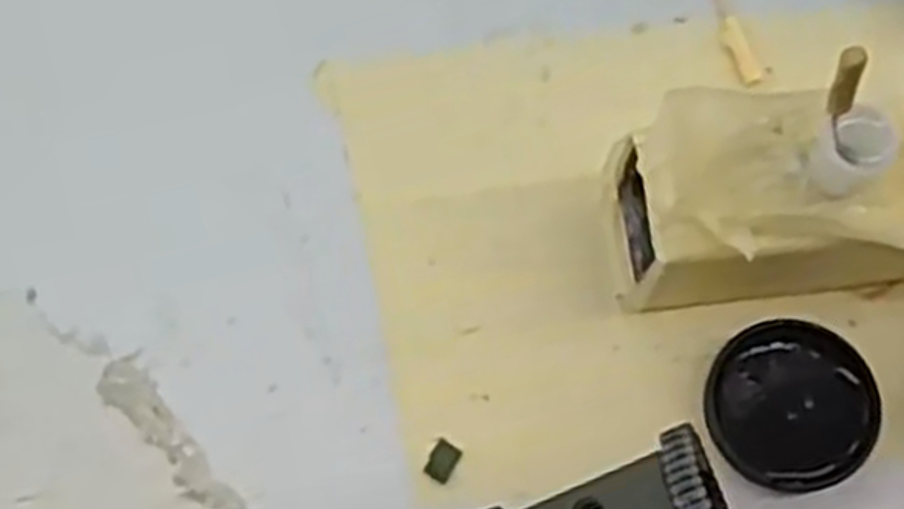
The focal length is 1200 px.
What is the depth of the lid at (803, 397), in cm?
25.6
